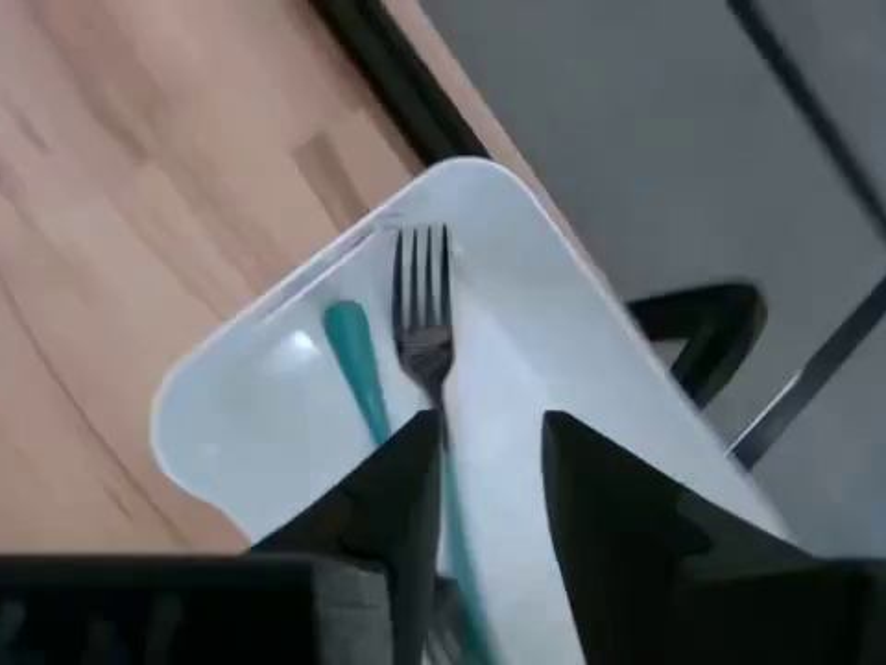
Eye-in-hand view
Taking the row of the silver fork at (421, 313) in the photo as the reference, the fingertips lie below it.
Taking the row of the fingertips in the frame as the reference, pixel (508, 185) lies above it.
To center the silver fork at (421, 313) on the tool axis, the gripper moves 18 mm to the left and 25 mm down.
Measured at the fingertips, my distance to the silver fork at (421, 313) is 150 mm.
